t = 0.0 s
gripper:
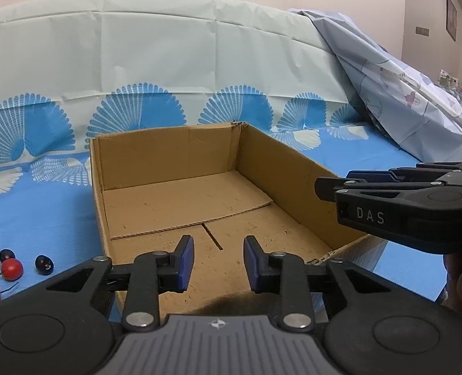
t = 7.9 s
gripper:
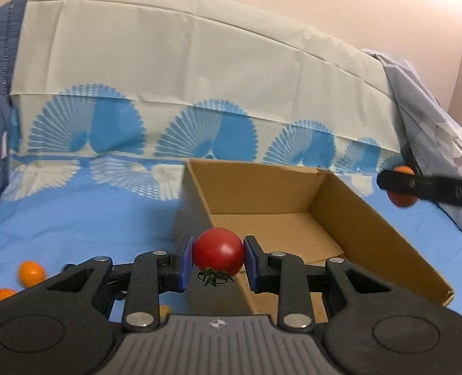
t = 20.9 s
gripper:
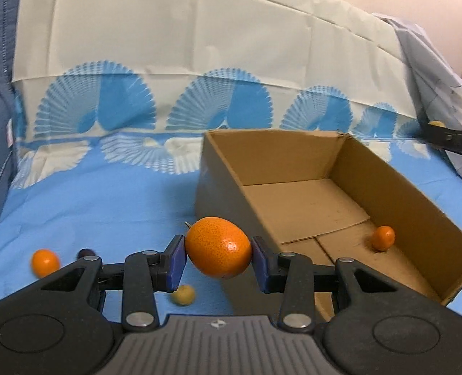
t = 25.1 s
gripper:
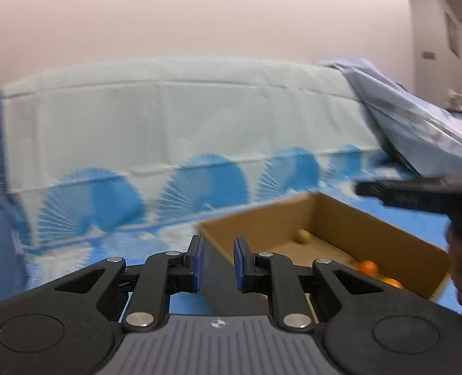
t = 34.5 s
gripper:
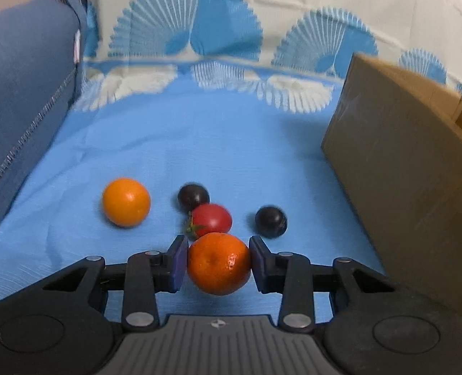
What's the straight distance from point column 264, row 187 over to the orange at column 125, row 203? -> 13.6 cm.
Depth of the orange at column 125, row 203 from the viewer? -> 18.8 cm.
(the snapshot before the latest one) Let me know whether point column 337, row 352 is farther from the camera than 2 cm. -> Yes.
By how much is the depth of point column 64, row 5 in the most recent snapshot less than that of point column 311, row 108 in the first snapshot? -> 64.9 cm.
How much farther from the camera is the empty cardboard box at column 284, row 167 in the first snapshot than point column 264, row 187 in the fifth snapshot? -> 15.8 cm.
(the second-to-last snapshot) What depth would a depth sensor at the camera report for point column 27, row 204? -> 46.6 cm.
